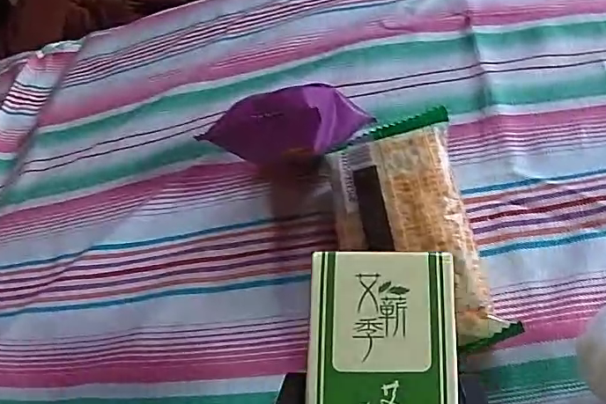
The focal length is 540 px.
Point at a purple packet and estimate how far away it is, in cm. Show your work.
Location: (285, 125)
Endpoints: (212, 143), (360, 109)
Size in the image = sqrt((360 - 212)^2 + (143 - 109)^2) = 152 px
Actual size ≈ 6.5 cm
Distance = focal length * actual size / size in the image = 540 * 6.5 / 152 = 23.1 cm
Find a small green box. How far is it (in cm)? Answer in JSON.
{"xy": [383, 384], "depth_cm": 10.2}
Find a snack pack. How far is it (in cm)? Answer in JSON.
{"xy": [398, 197], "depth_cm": 20.2}
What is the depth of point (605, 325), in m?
0.147
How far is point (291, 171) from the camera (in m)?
0.247
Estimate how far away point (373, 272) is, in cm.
11.3
